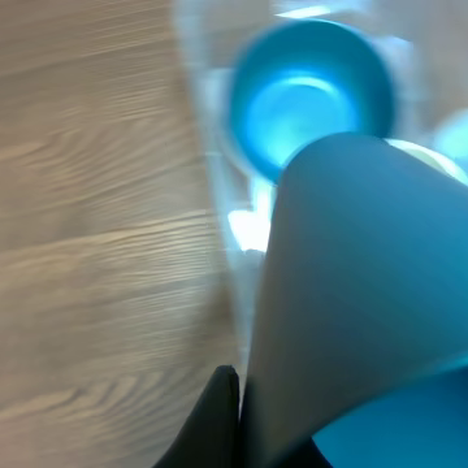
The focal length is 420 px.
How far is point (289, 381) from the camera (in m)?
0.066
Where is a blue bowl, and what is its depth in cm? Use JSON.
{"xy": [312, 91], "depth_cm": 46.2}
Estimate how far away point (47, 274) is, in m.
0.466
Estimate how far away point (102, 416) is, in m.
0.451
